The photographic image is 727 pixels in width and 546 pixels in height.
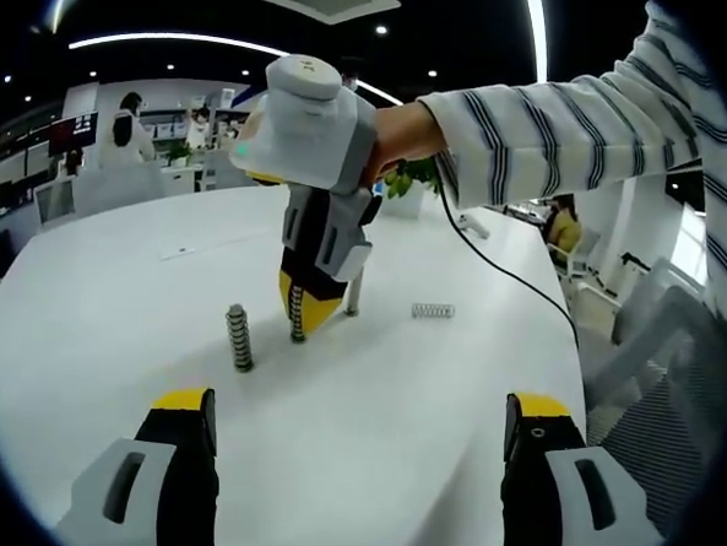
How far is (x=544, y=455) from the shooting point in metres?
0.050

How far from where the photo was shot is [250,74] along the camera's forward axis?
4.231m

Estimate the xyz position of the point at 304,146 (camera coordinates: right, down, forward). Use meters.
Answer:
(-0.031, -0.066, 0.121)

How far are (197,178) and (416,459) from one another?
311.7 centimetres

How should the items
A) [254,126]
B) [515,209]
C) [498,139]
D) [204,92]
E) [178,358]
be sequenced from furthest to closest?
[204,92] > [515,209] > [178,358] > [498,139] > [254,126]

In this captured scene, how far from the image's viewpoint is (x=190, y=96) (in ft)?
11.831

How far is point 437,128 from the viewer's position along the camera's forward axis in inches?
6.35

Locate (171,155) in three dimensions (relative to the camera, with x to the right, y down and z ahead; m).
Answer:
(-2.530, -1.551, 2.437)

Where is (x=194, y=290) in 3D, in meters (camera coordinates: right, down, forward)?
(-0.209, 0.021, 0.270)

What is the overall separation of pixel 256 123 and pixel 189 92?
626.7cm

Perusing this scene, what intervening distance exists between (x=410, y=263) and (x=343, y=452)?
14.05 inches

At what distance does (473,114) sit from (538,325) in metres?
0.311

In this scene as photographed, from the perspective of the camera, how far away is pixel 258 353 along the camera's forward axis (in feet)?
0.673

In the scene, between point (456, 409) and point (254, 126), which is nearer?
point (254, 126)

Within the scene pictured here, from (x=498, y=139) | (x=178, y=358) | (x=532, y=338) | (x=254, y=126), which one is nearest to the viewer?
(x=254, y=126)

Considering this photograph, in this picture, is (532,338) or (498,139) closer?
(498,139)

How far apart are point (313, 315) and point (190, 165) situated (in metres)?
3.648

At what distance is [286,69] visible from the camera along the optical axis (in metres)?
0.093

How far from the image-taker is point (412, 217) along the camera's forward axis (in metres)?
0.841

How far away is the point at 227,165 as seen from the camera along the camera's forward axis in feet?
7.069

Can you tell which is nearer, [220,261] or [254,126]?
[254,126]

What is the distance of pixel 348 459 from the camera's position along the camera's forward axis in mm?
132

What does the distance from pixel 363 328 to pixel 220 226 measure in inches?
16.64
